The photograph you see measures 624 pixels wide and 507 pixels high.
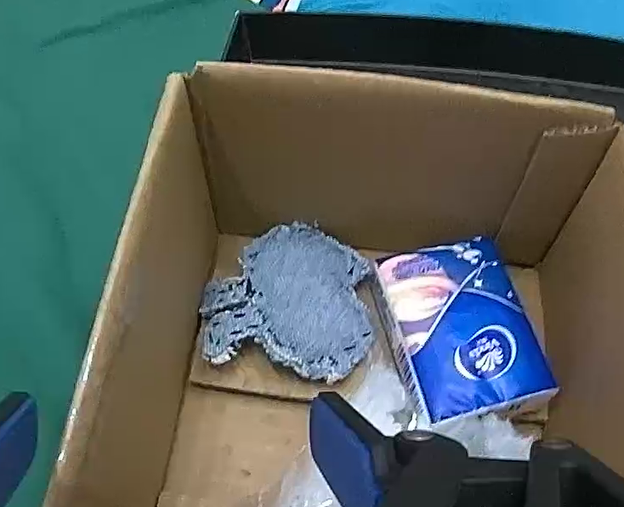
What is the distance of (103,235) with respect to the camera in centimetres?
28.3

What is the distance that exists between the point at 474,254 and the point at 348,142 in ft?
0.22

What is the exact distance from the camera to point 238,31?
0.995 ft

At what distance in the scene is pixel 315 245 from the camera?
0.24 meters

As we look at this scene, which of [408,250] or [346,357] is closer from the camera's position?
[346,357]

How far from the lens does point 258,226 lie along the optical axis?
250 mm

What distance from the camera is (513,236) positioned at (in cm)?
23.9

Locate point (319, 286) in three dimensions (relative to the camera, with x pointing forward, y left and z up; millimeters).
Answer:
(225, -3, -12)

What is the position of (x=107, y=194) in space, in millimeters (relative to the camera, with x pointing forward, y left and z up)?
(295, 99, 29)

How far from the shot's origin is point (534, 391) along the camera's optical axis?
0.661 ft

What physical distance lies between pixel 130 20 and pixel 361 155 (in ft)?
0.74

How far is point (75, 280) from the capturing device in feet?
0.89

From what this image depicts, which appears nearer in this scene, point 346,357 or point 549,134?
point 549,134

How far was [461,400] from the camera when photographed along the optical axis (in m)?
0.20

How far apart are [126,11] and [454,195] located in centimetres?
25.3

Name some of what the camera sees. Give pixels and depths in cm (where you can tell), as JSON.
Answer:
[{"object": "blue-grey knitted cloth", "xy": [294, 312], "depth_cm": 21.9}, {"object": "clear plastic bag", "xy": [320, 495]}, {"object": "open cardboard box", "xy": [150, 231], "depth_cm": 16.8}, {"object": "blue tissue pack", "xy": [473, 329], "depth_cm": 21.3}]

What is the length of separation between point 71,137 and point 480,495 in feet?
0.95
